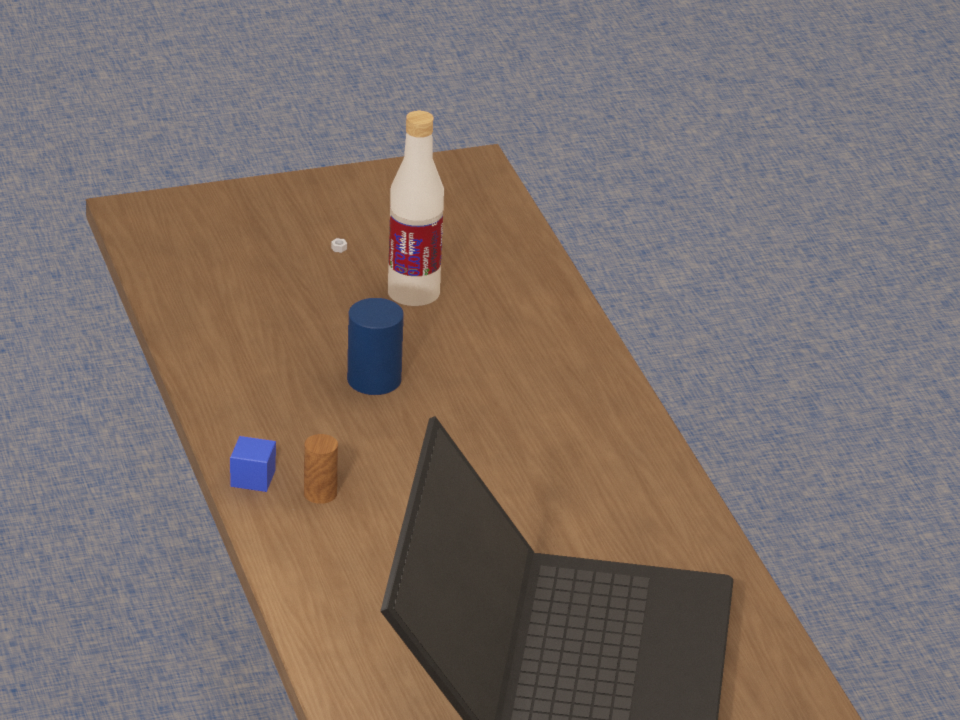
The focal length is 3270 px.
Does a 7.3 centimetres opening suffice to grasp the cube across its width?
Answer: yes
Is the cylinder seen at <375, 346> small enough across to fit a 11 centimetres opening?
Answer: yes
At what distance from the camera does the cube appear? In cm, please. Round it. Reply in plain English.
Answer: The scene depth at the cube is 341 centimetres.
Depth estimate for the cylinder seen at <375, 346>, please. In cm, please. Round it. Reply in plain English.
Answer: The camera sees the cylinder seen at <375, 346> at a depth of 355 centimetres.
